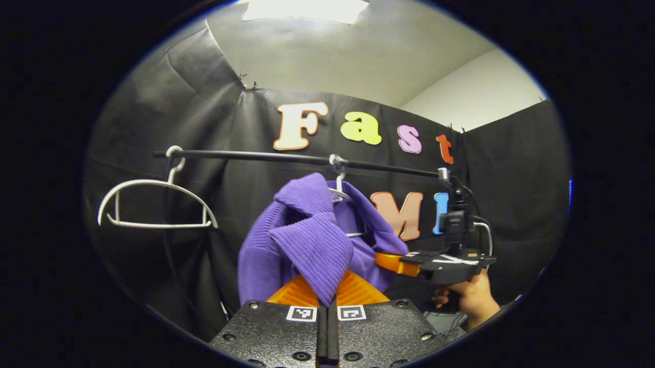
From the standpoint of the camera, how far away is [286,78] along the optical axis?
5.449 ft

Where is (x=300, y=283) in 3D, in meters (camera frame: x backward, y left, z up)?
(-0.100, 0.020, -0.080)

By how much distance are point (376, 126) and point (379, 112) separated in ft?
0.504

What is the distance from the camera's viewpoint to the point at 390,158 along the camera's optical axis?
2.573 ft

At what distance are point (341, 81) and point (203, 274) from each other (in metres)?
2.455

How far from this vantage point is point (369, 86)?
5.703 feet

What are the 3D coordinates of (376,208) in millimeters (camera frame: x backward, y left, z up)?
(-673, -214, -103)

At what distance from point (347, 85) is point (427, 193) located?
188.7cm

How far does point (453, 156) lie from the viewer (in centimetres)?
90.8

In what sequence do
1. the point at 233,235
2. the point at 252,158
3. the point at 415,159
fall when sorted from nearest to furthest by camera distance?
the point at 252,158, the point at 233,235, the point at 415,159

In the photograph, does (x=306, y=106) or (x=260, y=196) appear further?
(x=306, y=106)

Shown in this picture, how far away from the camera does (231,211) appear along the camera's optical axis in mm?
591

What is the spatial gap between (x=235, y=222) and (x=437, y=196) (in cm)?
101.9

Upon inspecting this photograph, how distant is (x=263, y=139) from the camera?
71.2 cm

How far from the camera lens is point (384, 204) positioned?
0.684 meters

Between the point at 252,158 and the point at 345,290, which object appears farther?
the point at 252,158

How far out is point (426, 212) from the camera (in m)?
0.739
